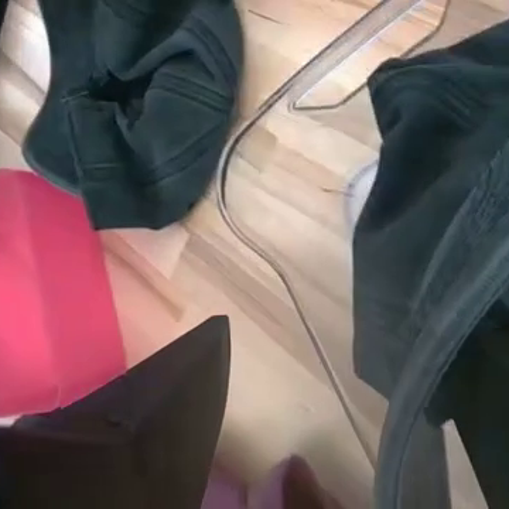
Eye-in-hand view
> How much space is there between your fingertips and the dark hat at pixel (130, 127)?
Around 27.0 cm
